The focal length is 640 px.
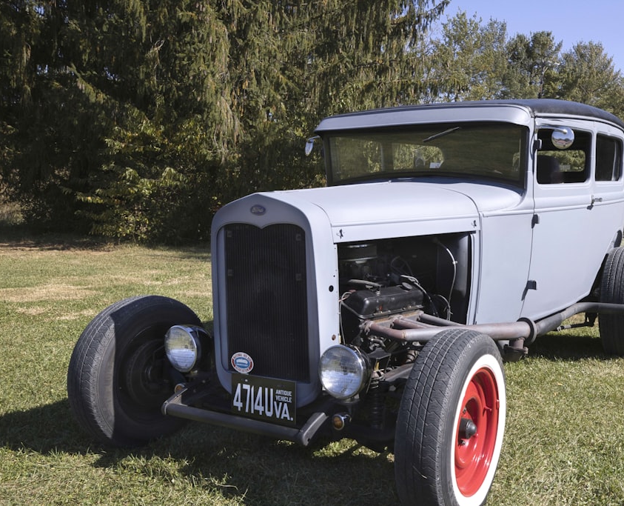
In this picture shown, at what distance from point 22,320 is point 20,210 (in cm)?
1350

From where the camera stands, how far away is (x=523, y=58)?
52534 mm

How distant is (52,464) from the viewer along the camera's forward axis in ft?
11.5

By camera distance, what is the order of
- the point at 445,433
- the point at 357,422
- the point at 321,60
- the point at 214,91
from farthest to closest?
the point at 321,60, the point at 214,91, the point at 357,422, the point at 445,433

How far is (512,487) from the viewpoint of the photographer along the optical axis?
10.6 ft

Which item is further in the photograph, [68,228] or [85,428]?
[68,228]

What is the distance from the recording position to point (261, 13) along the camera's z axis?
15.0 meters

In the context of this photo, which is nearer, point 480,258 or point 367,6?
point 480,258

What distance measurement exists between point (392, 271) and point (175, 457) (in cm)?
162

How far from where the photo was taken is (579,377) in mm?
5026

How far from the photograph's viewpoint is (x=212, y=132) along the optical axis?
569 inches

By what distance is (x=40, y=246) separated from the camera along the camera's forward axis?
51.9 feet

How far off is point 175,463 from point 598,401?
2940mm

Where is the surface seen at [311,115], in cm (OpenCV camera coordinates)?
(-1, -348, 1623)

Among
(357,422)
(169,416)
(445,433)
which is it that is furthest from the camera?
(169,416)

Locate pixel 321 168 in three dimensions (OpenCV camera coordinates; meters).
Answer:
(0.25, -2.20, 16.71)

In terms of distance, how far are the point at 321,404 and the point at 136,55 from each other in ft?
44.3

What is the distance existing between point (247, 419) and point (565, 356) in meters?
3.69

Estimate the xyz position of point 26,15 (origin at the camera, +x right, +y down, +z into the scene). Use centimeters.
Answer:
(-676, -561, 1541)

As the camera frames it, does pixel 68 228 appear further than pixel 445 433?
Yes

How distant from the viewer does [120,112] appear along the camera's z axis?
1500cm

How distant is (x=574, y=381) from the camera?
4927 mm

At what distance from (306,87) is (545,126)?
41.2ft
